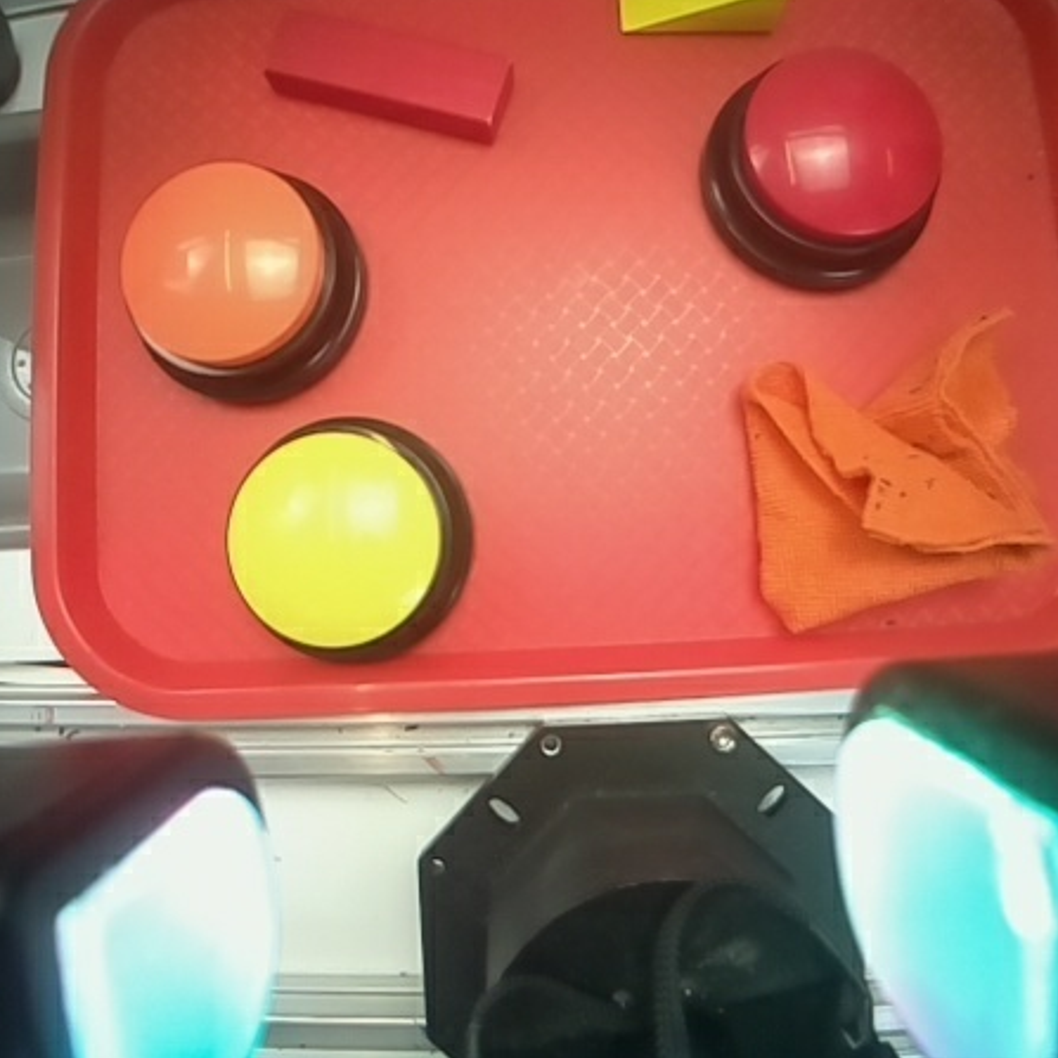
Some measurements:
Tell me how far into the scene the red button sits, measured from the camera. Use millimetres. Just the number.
267
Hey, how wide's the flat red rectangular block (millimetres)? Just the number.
34
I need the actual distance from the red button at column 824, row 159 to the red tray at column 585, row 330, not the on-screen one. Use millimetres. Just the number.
104
